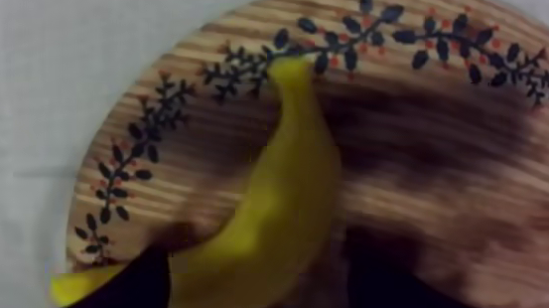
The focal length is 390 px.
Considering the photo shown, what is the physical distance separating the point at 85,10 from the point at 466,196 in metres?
0.206

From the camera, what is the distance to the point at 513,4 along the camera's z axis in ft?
0.438

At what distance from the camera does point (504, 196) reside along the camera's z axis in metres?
0.156

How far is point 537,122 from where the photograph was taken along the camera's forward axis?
0.143 metres

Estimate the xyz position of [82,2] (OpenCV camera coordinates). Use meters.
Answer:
(-0.098, -0.078, 0.169)

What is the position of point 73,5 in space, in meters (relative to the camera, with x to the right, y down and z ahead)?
(-0.104, -0.078, 0.170)

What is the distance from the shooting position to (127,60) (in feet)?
0.570

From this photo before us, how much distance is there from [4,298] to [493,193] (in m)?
0.362

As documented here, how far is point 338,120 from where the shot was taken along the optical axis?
0.518 feet

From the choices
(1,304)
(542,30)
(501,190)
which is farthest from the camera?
(1,304)

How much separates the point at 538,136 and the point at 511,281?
78mm

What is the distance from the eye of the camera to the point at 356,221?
170mm

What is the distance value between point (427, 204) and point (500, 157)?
4.1 centimetres

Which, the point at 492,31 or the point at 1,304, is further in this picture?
the point at 1,304

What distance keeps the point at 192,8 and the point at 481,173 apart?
0.150 meters

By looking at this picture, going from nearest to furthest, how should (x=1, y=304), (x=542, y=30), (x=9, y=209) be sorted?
(x=542, y=30)
(x=9, y=209)
(x=1, y=304)

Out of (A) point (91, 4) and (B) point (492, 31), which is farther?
(A) point (91, 4)

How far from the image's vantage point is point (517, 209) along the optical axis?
156mm

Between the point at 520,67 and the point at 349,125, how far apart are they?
82 millimetres

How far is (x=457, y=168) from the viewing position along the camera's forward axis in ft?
0.512

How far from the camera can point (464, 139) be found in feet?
0.498

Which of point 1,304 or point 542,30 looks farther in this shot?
point 1,304

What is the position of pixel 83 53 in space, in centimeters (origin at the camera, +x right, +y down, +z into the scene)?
(-9.8, -5.2, 17.7)
